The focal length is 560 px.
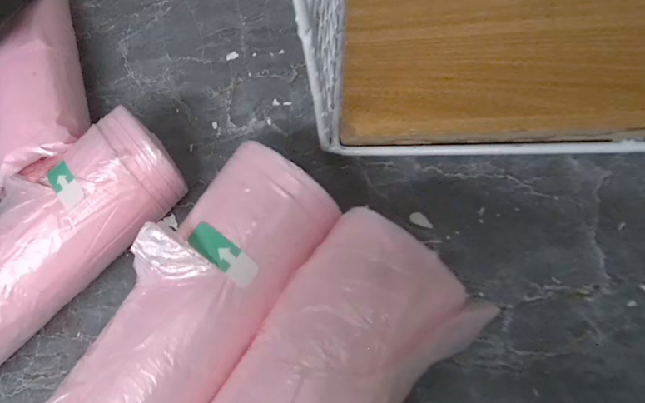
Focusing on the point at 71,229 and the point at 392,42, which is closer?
the point at 71,229

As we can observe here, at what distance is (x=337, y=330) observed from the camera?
0.18m

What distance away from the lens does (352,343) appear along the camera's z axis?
7.11 inches

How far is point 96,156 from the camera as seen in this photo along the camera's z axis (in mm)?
223

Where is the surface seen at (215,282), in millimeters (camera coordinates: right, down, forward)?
(-39, 27, 195)

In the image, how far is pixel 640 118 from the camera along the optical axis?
0.24m

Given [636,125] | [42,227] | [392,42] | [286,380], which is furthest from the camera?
[392,42]

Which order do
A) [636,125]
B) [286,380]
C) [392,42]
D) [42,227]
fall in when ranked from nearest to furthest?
1. [286,380]
2. [42,227]
3. [636,125]
4. [392,42]

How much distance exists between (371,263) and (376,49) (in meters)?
0.11

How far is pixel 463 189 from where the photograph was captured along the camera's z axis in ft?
0.81

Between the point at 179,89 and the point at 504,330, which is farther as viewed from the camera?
the point at 179,89

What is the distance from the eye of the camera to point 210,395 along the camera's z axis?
0.19m

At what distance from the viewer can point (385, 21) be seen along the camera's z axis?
0.877 ft

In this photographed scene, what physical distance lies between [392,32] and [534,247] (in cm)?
10.3

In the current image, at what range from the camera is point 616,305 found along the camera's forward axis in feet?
0.74

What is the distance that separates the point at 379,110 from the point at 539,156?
6.3cm

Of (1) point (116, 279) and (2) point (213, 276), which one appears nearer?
(2) point (213, 276)

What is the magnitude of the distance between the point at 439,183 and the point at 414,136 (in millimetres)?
21

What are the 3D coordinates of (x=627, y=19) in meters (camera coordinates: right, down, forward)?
(0.113, -0.066, 0.253)

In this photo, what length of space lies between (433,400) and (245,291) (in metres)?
0.08

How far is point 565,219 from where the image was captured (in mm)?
239

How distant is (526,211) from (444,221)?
29 millimetres

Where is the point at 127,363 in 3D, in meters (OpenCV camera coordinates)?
(-0.070, 0.054, 0.190)
